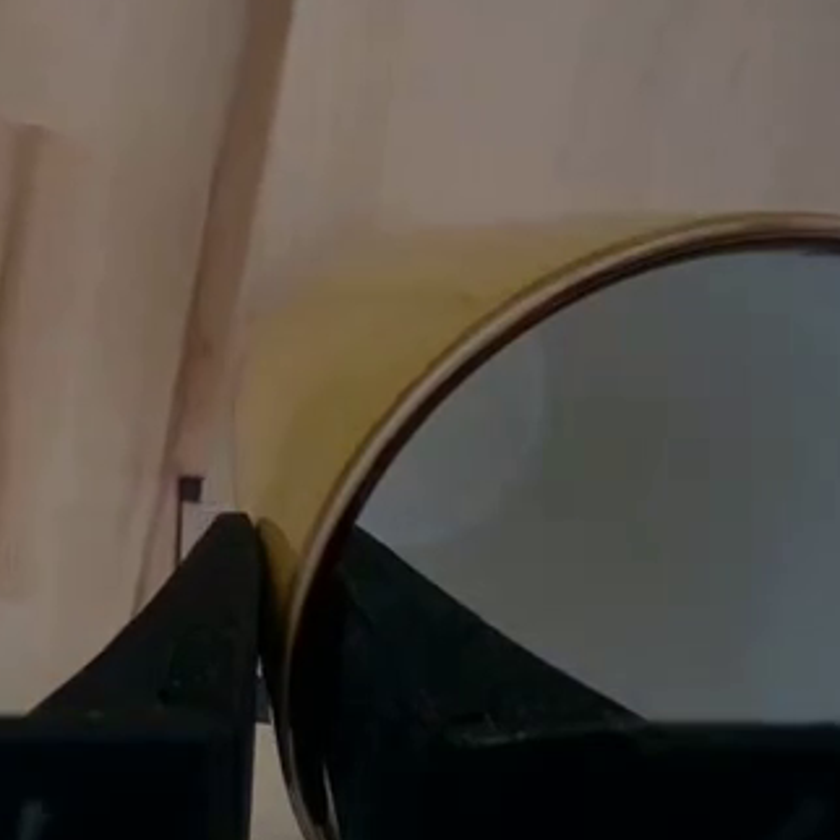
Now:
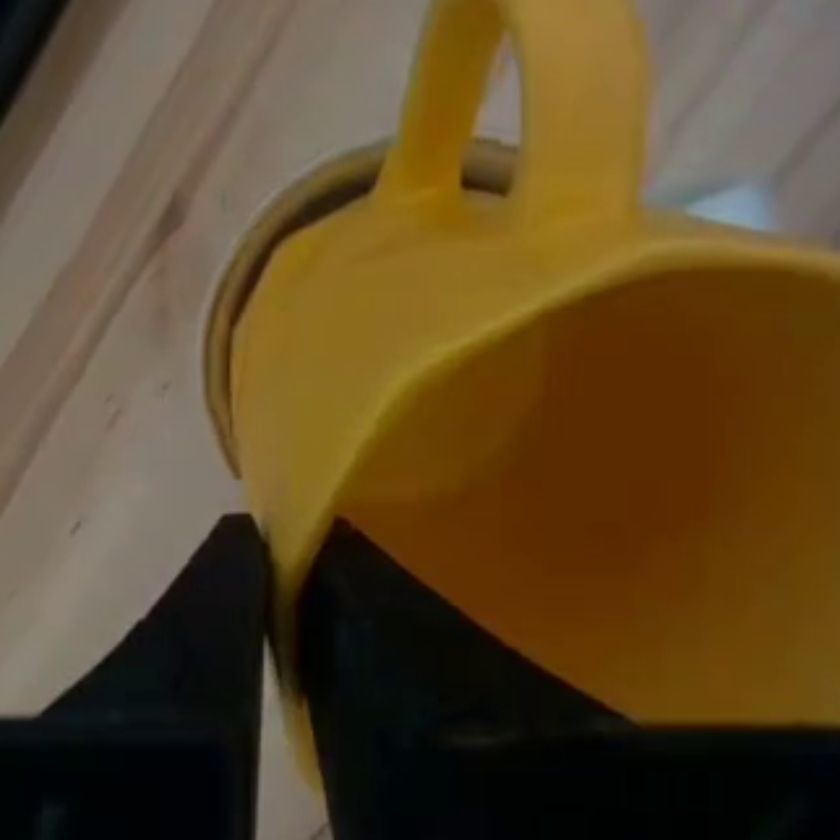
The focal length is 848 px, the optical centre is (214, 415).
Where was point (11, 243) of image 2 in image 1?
out of view
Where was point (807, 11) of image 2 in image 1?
out of view
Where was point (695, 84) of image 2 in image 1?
out of view
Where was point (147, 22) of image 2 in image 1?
out of view
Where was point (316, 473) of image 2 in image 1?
moved
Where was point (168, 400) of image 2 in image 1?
out of view
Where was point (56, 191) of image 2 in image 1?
out of view
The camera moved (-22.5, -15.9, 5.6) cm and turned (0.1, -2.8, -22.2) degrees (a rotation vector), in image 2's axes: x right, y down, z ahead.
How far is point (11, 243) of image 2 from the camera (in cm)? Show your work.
Match in image 1: out of view, so can't triangulate
Depth ≈ 29.5 cm
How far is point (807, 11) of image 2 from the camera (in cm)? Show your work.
Match in image 1: out of view, so can't triangulate
Depth ≈ 25.9 cm
